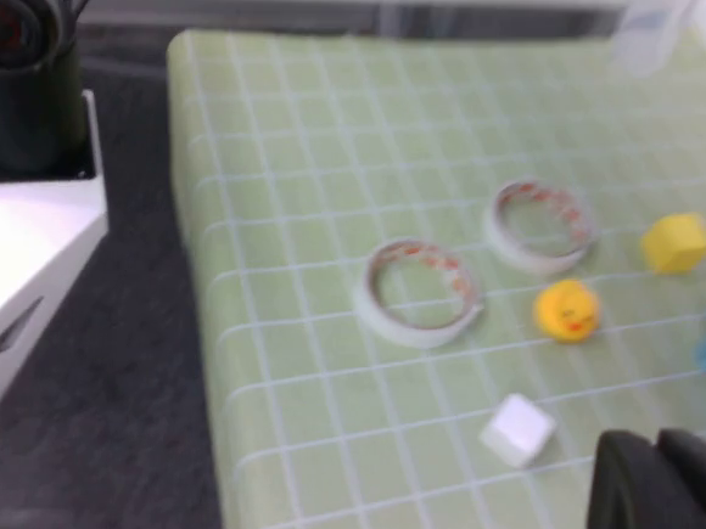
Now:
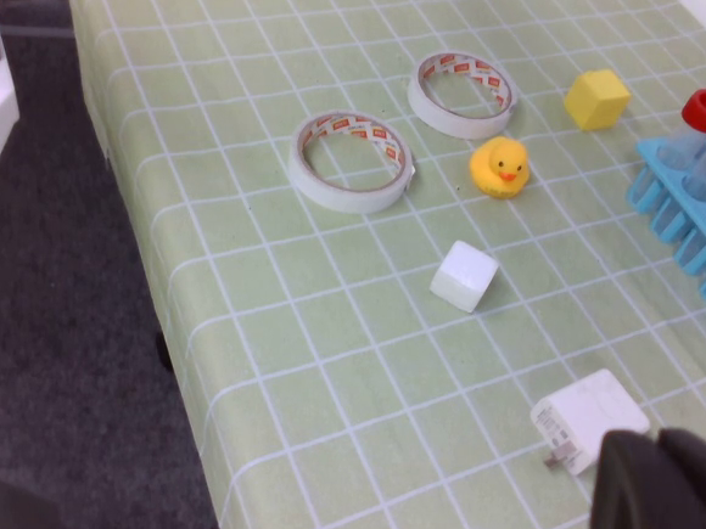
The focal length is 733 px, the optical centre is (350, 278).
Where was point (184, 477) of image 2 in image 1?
out of view
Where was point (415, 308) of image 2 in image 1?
[466, 458]
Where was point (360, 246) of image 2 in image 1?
[417, 383]
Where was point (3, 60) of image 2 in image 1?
[98, 175]
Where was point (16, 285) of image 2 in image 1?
[84, 323]
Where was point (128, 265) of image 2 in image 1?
[191, 314]
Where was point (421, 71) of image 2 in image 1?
[500, 198]
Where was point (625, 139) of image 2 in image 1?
[702, 289]
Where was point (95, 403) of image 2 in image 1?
[143, 450]
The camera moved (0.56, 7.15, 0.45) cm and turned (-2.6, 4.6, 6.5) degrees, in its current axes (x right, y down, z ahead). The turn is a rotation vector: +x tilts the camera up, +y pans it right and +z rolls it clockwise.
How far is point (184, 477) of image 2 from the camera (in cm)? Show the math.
Same point in image 1: out of view, so can't triangulate
Estimated depth ≈ 118.7 cm
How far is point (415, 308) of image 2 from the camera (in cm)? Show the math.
Same point in image 1: (466, 458)
Lens distortion: small
Without the rotation = (466, 458) rotated by (2.6, -4.6, -6.5) degrees = (423, 411)
Shift in y = 411 - 308 = 103 px
Pixels from centre = 411 - 278 = 133 px
Depth = (focal length * move down - pixels from centre * move ahead) / shift = (733 * 7.15 - 133 * 0.45) / 103 = (5240.95 - 59.85) / 103 = 5181.1 / 103 = 50.3 cm
